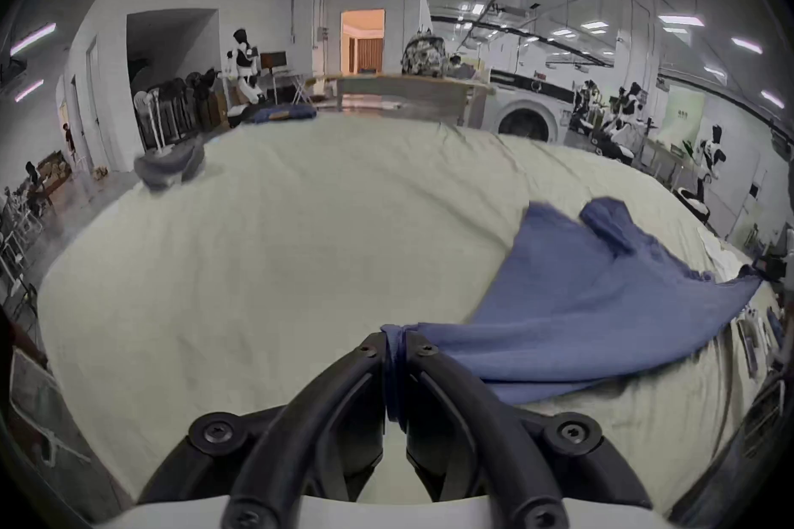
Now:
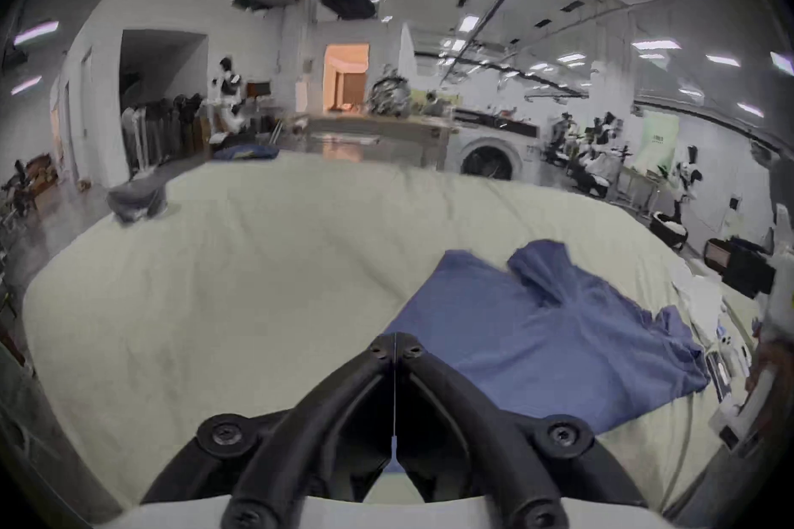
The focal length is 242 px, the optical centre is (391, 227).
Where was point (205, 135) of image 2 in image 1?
[222, 109]
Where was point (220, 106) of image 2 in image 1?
[236, 79]
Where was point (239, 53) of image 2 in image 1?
[251, 25]
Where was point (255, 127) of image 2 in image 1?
[273, 98]
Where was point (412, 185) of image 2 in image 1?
[467, 142]
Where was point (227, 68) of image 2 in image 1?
[242, 39]
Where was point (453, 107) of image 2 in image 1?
[485, 69]
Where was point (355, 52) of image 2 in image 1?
[371, 18]
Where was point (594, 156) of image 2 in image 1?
[619, 126]
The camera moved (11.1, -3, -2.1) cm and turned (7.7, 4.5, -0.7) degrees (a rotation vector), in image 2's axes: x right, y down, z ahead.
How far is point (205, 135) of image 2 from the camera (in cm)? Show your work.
Same point in image 1: (222, 109)
Lens distortion: too large to triangulate
Estimated depth ≈ 352.8 cm
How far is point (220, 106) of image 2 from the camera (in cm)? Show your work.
Same point in image 1: (236, 79)
Lens distortion: too large to triangulate
Estimated depth ≈ 272.4 cm
